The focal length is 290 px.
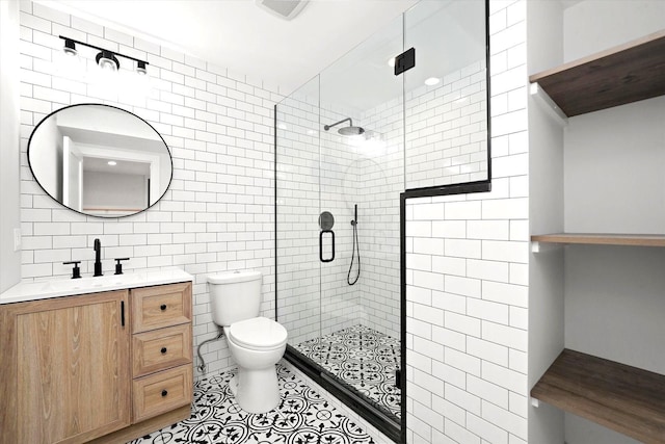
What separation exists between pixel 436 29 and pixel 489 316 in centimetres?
140

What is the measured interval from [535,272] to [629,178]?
26.6 inches

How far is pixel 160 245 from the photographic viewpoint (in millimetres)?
2211

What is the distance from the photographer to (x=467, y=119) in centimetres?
133

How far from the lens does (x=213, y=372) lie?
247 centimetres

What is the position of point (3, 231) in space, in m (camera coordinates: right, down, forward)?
(-1.69, 0.05, 1.48)

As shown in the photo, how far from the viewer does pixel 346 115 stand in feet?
7.01

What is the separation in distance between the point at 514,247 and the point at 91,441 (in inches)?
96.3

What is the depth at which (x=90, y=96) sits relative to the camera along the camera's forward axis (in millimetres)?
1971

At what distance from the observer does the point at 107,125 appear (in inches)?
80.0

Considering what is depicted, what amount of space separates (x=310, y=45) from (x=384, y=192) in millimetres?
1319

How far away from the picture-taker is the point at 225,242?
2.55m

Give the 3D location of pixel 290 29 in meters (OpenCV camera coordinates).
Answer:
(-0.30, -1.37, 2.05)

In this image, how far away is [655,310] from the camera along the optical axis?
1.25 m

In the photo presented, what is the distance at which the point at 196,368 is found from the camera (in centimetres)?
237

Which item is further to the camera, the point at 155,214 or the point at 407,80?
the point at 155,214

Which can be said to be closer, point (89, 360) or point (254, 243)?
point (89, 360)

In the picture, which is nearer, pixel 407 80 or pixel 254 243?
pixel 407 80

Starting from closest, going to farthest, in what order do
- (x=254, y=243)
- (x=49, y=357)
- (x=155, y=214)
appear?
(x=49, y=357) → (x=155, y=214) → (x=254, y=243)

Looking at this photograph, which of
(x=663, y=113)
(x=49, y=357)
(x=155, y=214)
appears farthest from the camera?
(x=155, y=214)

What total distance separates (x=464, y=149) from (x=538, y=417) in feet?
3.88

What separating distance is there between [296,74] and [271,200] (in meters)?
1.19

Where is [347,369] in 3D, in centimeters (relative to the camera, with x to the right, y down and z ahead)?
(11, 111, 217)
